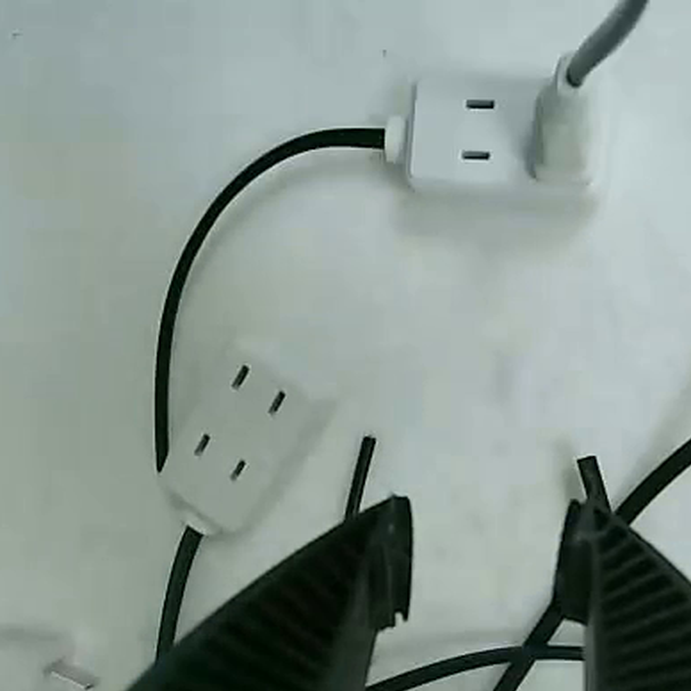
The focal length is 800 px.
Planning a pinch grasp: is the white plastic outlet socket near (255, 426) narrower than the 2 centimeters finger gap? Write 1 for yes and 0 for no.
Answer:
0
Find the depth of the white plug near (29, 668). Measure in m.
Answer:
0.246 meters.
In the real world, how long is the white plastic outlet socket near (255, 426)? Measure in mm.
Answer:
46 millimeters.
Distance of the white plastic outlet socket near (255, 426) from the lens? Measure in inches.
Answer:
8.2 inches.
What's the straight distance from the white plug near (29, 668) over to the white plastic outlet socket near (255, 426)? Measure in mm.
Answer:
114 millimeters.
